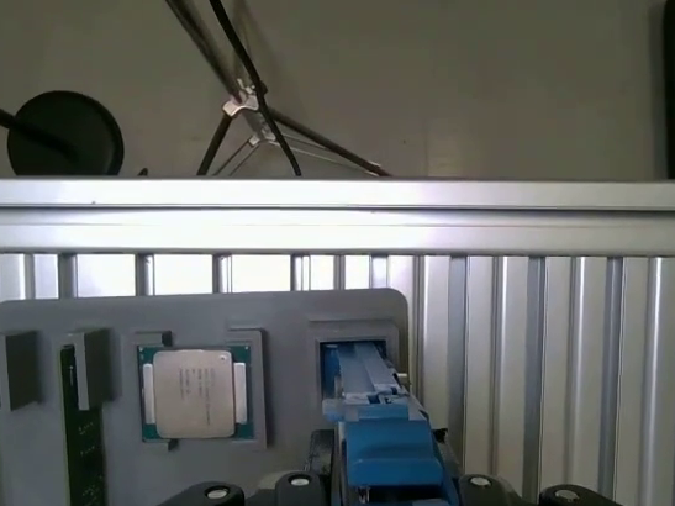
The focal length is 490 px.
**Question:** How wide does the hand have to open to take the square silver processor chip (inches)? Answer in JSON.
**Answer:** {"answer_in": 1.5}

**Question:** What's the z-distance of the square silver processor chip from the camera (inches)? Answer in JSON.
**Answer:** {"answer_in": 9.0}

